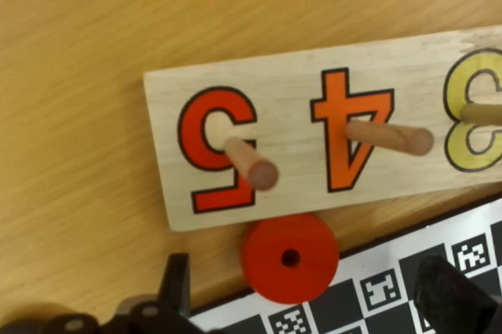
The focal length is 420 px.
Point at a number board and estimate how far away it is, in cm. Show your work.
Pixel: (419, 98)
Opposite edges: (367, 43), (388, 198)
Span in the image = √((388 − 367)² + (198 − 43)²) = 156 px
Actual span ≈ 5.3 cm
Depth = focal length × actual span / span in the image = 420 × 5.3 / 156 = 14.3 cm
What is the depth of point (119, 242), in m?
0.159
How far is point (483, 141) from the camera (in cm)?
14.8
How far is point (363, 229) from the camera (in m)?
0.171
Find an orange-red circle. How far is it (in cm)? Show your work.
Pixel: (290, 278)
Opposite edges: (242, 267), (339, 253)
Span in the image = √((339 − 242)² + (267 − 253)²) = 98 px
Actual span ≈ 3.6 cm
Depth = focal length × actual span / span in the image = 420 × 3.6 / 98 = 15.4 cm
